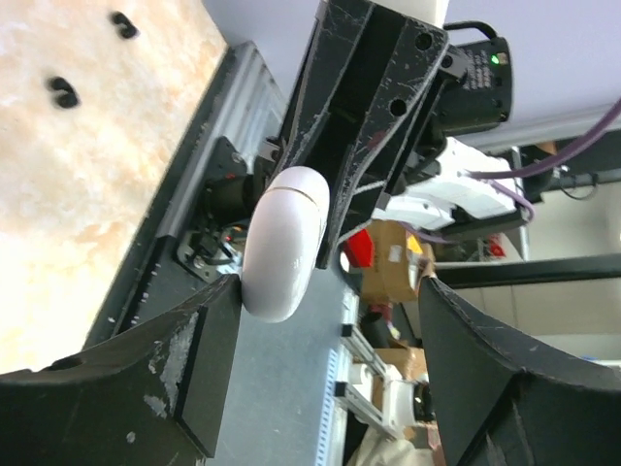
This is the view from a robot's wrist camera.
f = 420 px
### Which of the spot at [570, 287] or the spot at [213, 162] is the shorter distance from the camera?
the spot at [213, 162]

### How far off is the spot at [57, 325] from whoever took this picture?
34.7 cm

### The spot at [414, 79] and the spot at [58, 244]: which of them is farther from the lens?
the spot at [58, 244]

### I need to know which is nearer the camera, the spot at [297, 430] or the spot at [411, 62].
the spot at [411, 62]

